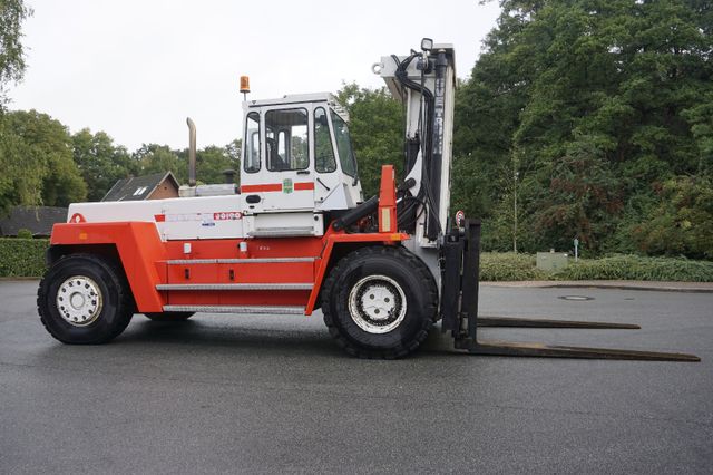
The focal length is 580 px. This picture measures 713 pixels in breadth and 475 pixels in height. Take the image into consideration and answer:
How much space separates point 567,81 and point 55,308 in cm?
2596

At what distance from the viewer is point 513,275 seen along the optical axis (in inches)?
768

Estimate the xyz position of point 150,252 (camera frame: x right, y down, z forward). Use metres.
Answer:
(-2.71, 0.20, 7.64)

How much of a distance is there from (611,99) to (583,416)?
2408 cm

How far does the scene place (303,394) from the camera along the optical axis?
5.41 m

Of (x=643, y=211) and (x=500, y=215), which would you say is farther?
(x=500, y=215)

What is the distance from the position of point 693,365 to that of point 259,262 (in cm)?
516

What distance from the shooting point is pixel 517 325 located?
9.02 m

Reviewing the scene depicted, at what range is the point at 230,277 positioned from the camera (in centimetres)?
745

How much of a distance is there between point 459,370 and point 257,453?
9.19 ft

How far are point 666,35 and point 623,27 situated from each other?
181 cm

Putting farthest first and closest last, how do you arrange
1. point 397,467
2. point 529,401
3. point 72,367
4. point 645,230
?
point 645,230 → point 72,367 → point 529,401 → point 397,467

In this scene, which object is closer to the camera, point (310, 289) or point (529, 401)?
point (529, 401)

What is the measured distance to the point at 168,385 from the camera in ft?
18.9

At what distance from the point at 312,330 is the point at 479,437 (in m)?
4.97

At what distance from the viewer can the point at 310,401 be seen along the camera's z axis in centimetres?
517

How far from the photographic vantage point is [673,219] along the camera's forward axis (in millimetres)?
19766

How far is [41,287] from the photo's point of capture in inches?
312

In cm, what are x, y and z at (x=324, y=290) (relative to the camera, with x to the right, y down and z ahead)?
(-37, 62, 678)

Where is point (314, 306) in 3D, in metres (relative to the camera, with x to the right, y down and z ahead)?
(-0.50, 0.82, 6.96)

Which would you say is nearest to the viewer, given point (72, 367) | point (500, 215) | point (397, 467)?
point (397, 467)

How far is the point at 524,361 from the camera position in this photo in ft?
21.5
